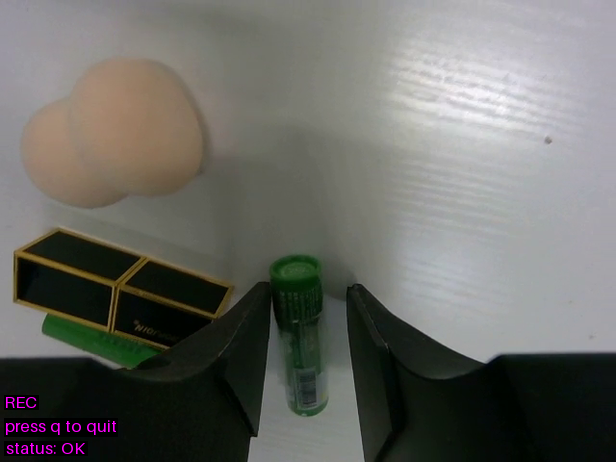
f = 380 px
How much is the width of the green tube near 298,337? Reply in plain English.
I'd say 1.5 cm.
